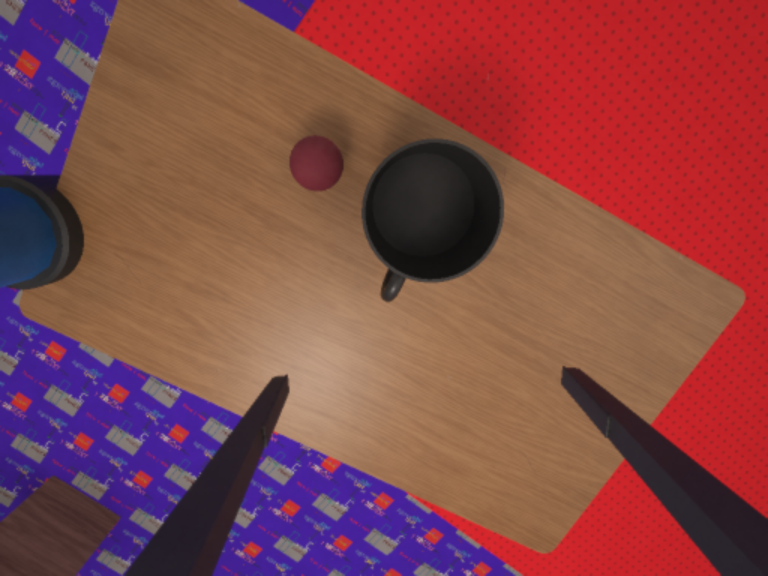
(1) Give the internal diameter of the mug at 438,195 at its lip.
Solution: 0.084 metres
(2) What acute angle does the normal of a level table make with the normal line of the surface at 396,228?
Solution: 0°
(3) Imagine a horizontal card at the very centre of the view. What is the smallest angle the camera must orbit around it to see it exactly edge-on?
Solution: 76°
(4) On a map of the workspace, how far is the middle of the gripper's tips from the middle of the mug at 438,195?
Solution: 0.035 metres
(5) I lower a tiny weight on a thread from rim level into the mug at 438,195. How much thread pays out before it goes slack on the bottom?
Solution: 0.071 metres
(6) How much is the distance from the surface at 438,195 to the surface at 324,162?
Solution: 0.092 metres
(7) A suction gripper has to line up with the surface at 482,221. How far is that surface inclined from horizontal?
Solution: 88°
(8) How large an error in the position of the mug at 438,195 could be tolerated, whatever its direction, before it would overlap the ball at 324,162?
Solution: 0.024 metres
